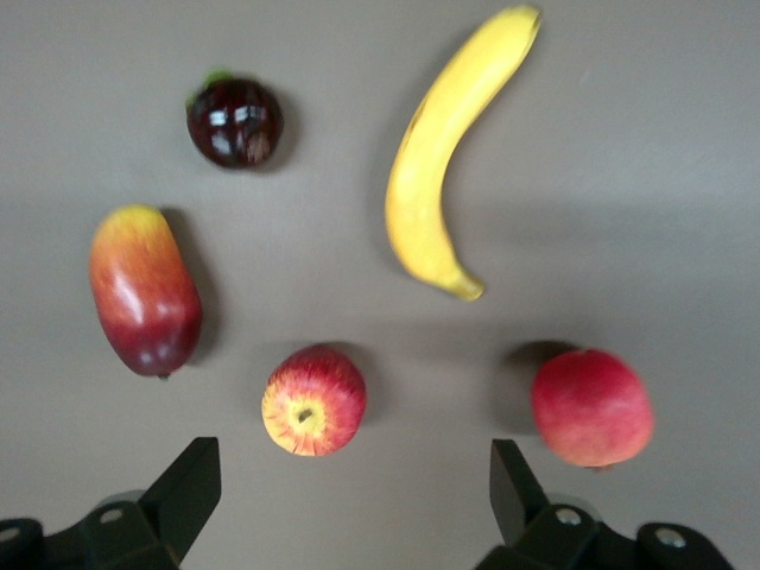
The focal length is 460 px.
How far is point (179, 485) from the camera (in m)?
0.122
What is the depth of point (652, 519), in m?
0.372
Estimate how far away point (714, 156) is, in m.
0.318
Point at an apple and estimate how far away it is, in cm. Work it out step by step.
Pixel: (315, 400)
Edges: (275, 442), (353, 364)
Apparent size = sqrt((353 - 275)^2 + (442 - 364)^2) = 110 px
True size ≈ 7.3 cm
Depth = focal length * true size / apparent size = 460 * 7.3 / 110 = 30.5 cm
